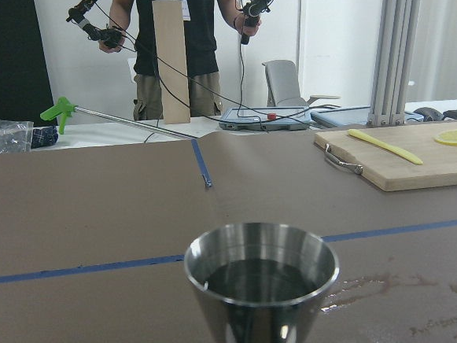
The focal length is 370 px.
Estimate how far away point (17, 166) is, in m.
0.594
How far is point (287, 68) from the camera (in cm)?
231.0
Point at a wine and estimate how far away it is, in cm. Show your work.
Pixel: (260, 281)
Edges: (206, 280), (307, 280)
Size in pixels = 307 - 206 = 101 px
Real size ≈ 5.4 cm
Depth = focal length * real size / size in pixels = 370 * 5.4 / 101 = 19.8 cm
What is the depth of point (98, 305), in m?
0.283
